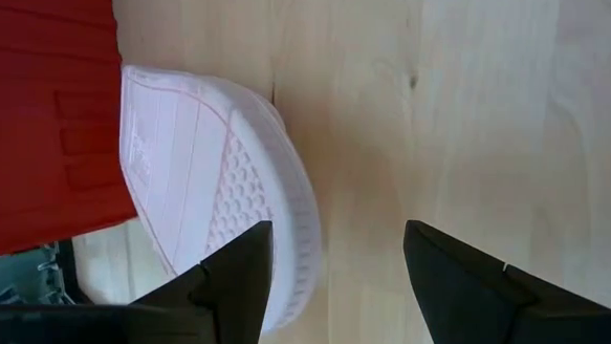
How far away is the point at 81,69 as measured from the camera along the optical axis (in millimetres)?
303

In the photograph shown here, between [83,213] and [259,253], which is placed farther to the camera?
[83,213]

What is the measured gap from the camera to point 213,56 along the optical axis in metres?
0.231

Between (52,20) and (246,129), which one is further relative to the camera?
(52,20)

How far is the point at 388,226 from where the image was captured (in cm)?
16.4

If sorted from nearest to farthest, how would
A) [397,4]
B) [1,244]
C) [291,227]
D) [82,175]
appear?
1. [291,227]
2. [397,4]
3. [1,244]
4. [82,175]

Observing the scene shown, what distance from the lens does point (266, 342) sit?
234mm

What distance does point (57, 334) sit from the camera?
0.035 metres

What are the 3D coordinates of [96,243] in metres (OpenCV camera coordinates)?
(-0.271, 0.093, 0.429)

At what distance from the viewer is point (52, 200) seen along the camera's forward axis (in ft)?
0.942

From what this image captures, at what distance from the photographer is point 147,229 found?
186mm

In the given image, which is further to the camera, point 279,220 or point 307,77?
point 307,77

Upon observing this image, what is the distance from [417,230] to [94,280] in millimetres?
496

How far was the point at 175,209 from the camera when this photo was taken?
0.157 m

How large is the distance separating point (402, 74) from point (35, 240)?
1.053 feet

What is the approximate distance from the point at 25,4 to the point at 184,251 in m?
0.270

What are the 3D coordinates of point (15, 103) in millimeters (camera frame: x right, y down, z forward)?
(-232, -55, 264)

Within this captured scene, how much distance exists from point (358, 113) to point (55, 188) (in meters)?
0.276

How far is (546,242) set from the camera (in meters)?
0.125

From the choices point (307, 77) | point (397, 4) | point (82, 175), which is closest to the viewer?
point (397, 4)

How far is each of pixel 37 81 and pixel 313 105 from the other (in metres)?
0.249

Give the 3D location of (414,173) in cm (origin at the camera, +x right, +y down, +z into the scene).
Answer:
(4.9, 0.1, 15.3)

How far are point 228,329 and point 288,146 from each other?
2.95 inches
